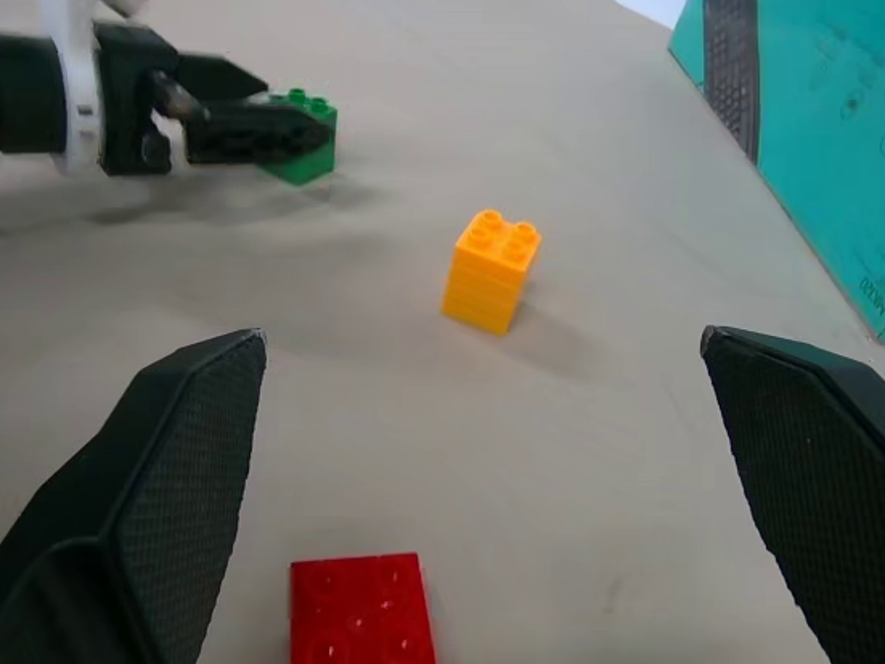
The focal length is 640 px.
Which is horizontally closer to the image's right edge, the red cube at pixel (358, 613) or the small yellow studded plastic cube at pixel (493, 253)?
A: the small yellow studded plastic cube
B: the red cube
A
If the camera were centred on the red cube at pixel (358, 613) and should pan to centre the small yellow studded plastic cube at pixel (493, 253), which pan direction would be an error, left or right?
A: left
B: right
A
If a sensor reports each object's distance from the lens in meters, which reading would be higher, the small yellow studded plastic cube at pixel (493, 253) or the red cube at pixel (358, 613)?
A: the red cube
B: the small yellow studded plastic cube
B
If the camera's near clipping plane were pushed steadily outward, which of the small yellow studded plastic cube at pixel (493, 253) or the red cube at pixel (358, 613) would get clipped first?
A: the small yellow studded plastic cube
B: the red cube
B
